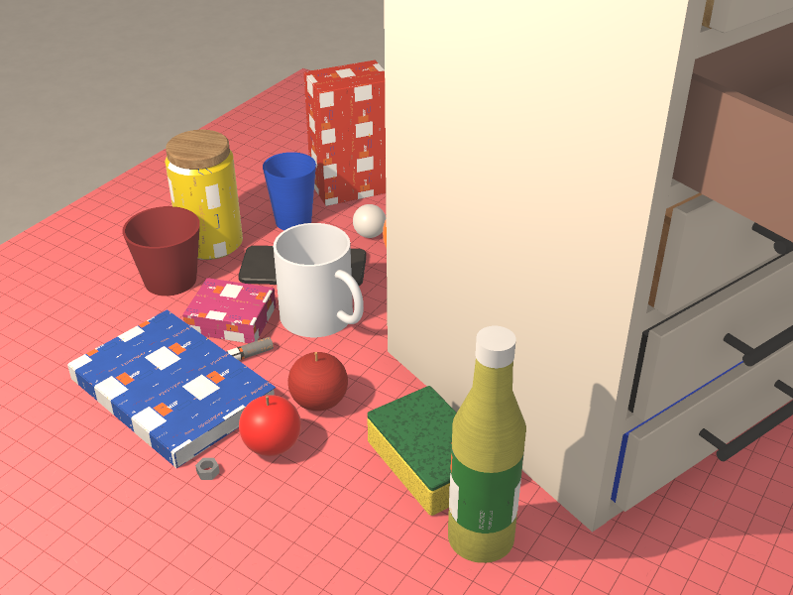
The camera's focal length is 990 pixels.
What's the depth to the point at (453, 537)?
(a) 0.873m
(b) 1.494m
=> a
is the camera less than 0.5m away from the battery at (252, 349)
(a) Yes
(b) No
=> b
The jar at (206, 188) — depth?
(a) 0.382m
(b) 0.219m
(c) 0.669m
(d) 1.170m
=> d
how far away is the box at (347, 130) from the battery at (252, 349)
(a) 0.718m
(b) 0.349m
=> b
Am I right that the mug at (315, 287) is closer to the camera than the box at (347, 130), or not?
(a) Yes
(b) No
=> a
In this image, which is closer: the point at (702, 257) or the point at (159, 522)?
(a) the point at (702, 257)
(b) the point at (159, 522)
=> a
